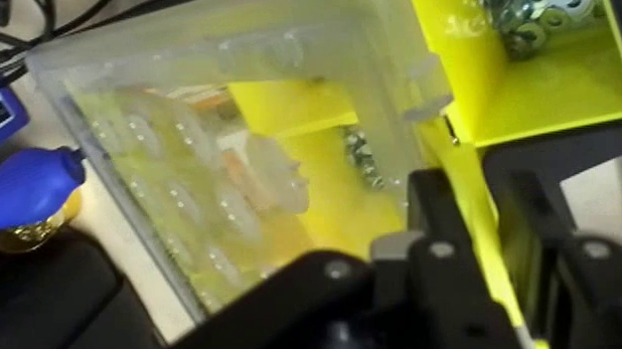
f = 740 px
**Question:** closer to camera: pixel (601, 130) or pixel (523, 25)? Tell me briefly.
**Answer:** pixel (601, 130)

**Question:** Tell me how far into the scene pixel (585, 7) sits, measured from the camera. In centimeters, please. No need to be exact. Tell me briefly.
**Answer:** 35 cm, roughly.

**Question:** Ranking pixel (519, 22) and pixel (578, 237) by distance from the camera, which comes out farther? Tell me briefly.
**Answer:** Pixel (519, 22) is the more distant one.

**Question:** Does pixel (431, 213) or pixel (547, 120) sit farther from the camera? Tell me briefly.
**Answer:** Pixel (547, 120) is deeper.

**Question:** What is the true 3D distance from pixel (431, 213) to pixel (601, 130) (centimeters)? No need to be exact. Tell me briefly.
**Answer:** About 19 cm apart.

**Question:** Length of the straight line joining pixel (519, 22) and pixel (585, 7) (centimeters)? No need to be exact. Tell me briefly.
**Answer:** Estimated: 3 cm.

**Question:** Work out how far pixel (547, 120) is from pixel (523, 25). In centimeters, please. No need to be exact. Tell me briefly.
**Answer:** Approximately 8 cm.

